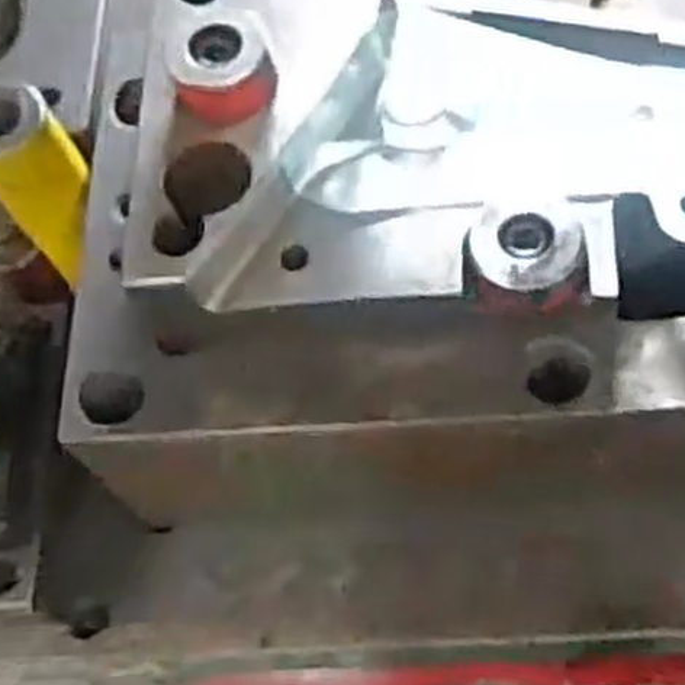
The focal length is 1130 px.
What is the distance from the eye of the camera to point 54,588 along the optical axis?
525 mm

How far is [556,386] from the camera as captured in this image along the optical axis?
0.443 meters

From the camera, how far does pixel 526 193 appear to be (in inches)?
17.87

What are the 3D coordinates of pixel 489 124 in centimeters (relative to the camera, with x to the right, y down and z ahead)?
(6.2, -9.0, 47.1)

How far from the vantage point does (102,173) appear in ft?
1.703

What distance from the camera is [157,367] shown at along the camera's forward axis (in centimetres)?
47.6

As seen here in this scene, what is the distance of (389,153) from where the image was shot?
1.522 ft

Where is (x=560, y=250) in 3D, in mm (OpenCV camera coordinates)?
(84, -35, 430)

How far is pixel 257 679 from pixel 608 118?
12.75 inches

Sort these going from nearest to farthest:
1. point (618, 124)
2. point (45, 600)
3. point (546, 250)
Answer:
1. point (546, 250)
2. point (618, 124)
3. point (45, 600)

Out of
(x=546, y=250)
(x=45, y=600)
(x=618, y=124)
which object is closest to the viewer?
(x=546, y=250)

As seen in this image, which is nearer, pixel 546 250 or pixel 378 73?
pixel 546 250

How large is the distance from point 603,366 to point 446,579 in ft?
0.452

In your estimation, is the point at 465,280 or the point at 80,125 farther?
the point at 80,125

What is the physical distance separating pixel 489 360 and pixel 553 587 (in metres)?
0.121

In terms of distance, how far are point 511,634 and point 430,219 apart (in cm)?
20.2

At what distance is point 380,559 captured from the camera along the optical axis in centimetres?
51.1

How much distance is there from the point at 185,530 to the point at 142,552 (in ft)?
0.071

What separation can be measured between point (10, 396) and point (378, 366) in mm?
167

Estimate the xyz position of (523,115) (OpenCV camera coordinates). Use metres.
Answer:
(0.076, -0.095, 0.474)

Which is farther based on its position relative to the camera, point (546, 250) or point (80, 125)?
point (80, 125)

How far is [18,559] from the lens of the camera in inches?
20.32

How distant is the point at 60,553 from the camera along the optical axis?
0.523 m
